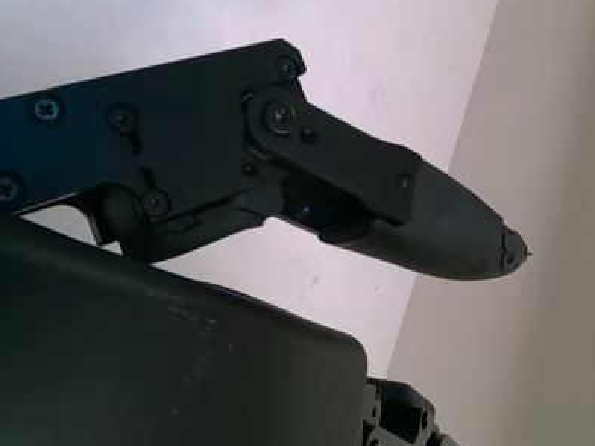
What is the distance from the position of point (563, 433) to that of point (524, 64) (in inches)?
13.90

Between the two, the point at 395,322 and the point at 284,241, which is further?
the point at 395,322

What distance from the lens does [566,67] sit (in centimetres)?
57.1

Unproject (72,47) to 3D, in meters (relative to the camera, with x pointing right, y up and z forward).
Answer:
(-0.080, 0.062, 0.212)

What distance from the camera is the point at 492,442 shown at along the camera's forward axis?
1.641 ft

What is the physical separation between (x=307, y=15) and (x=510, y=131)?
1.050 ft

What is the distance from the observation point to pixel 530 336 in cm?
51.0

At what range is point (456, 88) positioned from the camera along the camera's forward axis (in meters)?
0.570

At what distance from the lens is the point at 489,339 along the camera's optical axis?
20.71 inches

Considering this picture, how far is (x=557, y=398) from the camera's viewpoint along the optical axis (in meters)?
0.484

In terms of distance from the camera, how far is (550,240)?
529 millimetres

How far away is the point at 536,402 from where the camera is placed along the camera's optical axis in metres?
0.491

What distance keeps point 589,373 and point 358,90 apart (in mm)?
298

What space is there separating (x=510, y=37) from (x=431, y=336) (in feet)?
1.061

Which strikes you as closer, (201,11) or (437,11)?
(201,11)

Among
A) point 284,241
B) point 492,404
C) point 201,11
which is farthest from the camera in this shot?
point 492,404

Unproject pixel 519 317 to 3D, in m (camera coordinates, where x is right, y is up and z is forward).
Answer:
(0.195, -0.083, 0.520)

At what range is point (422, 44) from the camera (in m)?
0.486

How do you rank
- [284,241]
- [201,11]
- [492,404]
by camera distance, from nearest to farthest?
[201,11] < [284,241] < [492,404]

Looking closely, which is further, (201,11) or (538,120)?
(538,120)

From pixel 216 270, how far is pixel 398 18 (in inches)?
9.59

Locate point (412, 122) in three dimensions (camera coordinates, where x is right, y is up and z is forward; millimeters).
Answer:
(97, 85, 497)

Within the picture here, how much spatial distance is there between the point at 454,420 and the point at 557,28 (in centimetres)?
40.0
